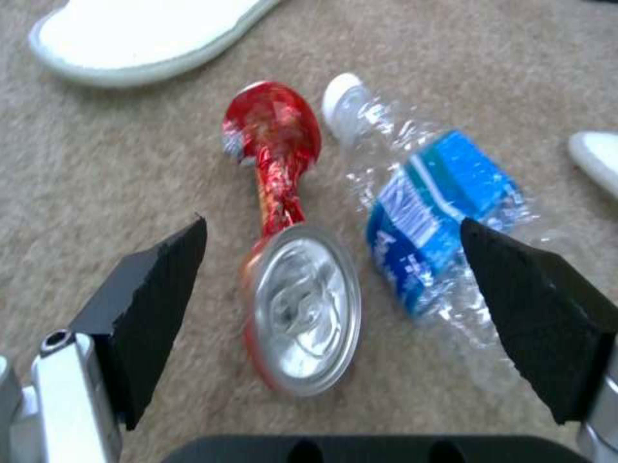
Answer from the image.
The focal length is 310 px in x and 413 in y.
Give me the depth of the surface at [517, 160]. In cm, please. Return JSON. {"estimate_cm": 24.4}
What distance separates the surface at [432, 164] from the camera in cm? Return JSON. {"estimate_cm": 16.2}
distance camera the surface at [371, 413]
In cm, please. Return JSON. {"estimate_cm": 14.4}
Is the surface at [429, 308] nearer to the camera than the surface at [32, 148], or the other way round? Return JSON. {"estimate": "surface at [429, 308]"}
